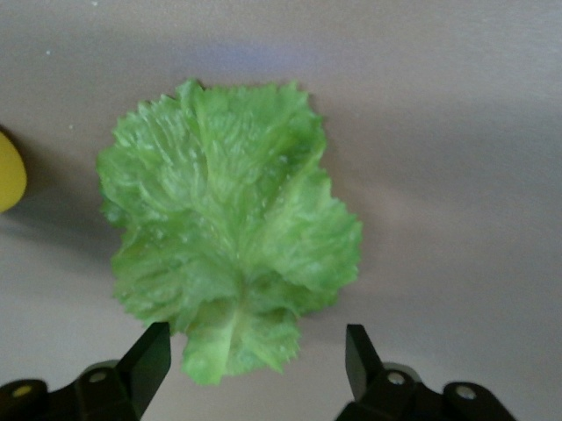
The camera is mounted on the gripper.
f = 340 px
| the crinkled green lettuce leaf breadth | 10.2 cm |
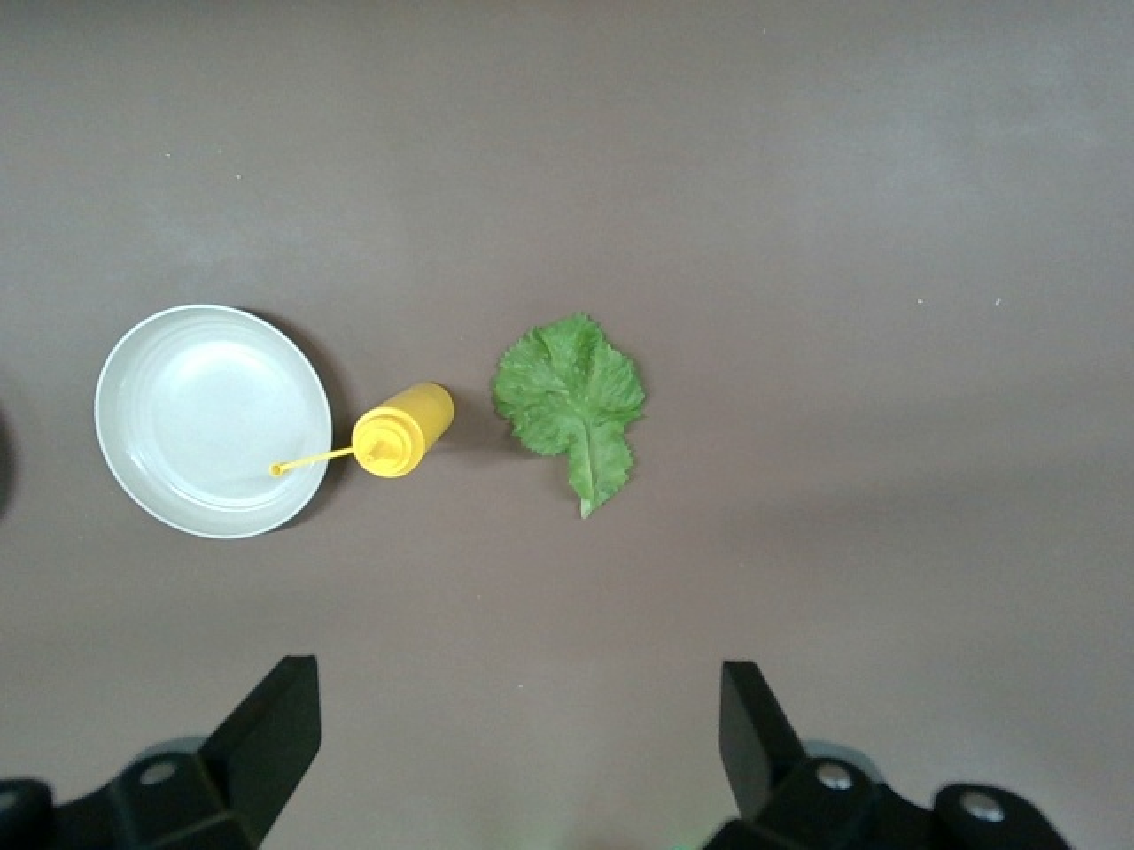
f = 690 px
| the leaf near (569, 390) breadth | 14.2 cm |
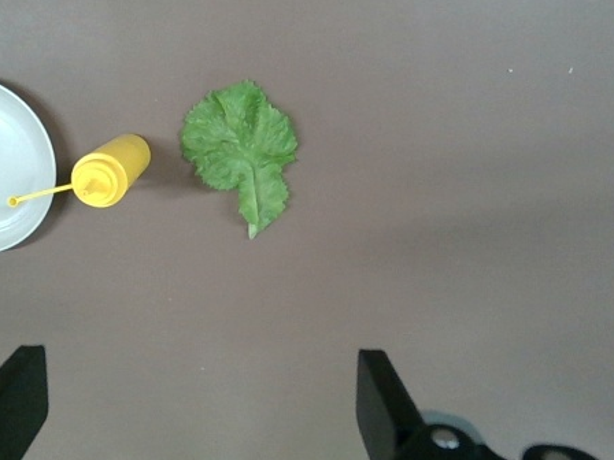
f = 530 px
| the lettuce leaf breadth | 14.2 cm |
